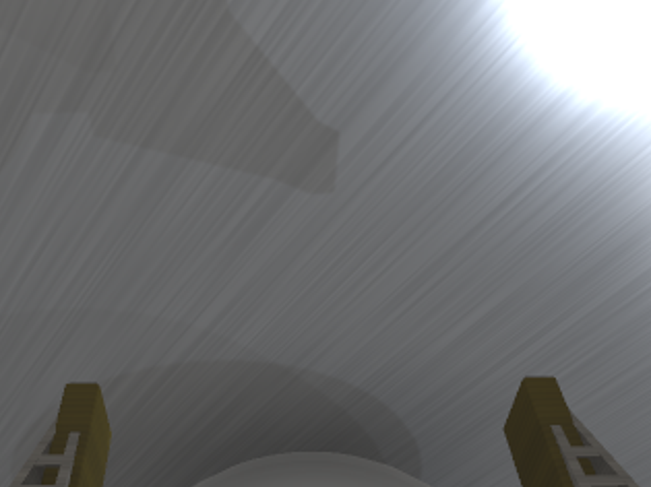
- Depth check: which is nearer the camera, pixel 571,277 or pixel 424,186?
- Pixel 424,186
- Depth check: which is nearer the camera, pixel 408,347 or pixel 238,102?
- Pixel 238,102
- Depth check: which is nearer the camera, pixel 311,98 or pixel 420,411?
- Pixel 311,98
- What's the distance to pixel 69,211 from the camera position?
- 0.150 metres
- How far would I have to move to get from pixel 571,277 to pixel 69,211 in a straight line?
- 0.127 metres
